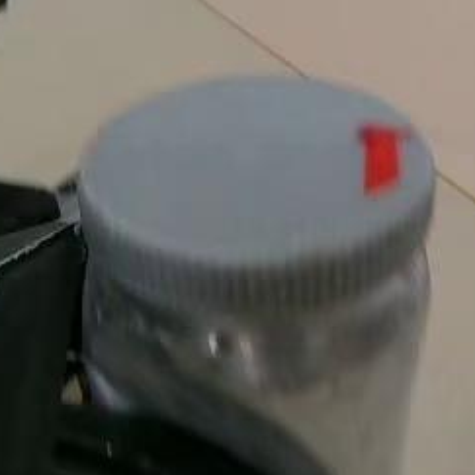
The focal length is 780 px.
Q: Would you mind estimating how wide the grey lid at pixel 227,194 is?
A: 44mm
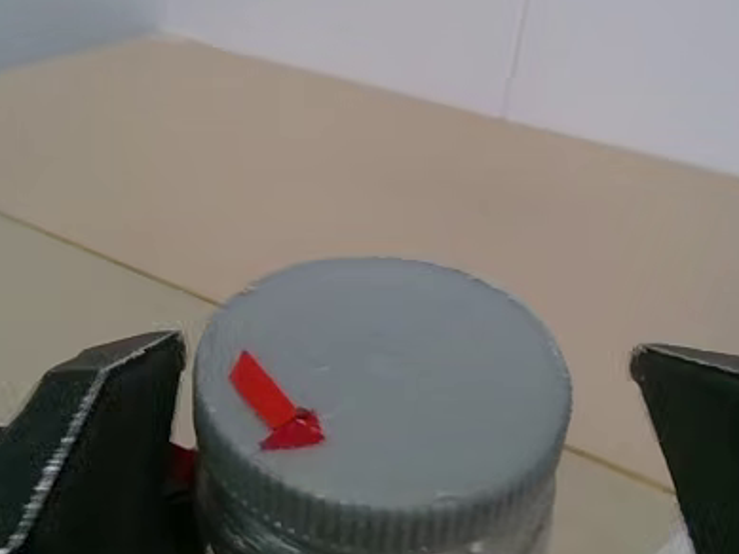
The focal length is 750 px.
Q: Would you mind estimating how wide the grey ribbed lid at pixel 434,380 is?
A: 43mm
